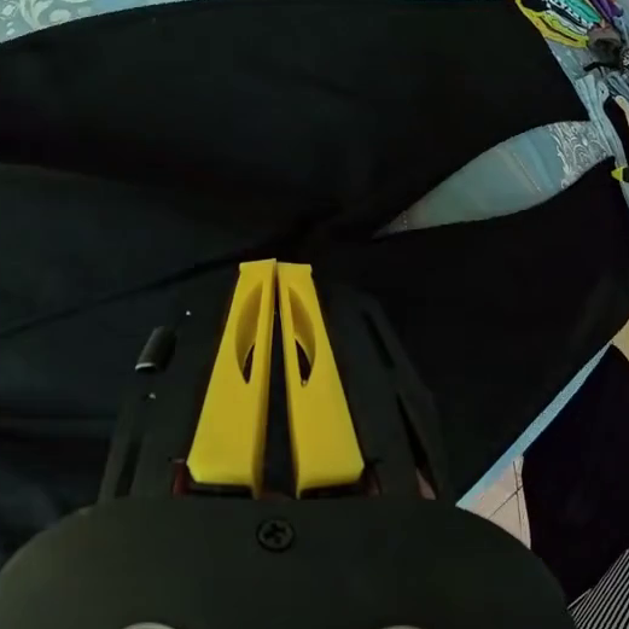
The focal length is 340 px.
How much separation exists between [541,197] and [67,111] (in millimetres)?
625

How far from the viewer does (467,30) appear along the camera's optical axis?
43.4 cm

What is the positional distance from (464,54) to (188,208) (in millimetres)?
502

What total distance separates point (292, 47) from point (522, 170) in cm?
37.2

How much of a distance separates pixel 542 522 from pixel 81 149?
0.90 m

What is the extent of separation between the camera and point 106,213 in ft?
0.76

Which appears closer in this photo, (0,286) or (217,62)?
(0,286)

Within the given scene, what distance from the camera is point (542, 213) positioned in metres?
0.44

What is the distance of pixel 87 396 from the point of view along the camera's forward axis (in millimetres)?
228

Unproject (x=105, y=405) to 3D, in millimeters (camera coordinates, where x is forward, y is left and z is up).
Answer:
(234, 163, -76)

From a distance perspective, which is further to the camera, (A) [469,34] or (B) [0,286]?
(A) [469,34]

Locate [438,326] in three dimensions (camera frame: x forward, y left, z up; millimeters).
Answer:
(341, -128, -14)

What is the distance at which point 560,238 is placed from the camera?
1.463 ft

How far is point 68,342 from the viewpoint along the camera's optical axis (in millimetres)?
225

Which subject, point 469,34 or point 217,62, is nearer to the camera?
point 217,62

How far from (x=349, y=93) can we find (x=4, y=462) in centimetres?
50.3

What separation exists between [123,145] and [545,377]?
1.827 ft

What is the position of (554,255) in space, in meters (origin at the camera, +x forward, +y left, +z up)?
(0.433, -0.358, 0.078)

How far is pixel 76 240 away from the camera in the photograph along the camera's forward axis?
22.2 cm

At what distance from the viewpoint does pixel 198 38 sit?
0.27 metres

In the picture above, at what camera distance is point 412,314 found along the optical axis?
0.33 metres
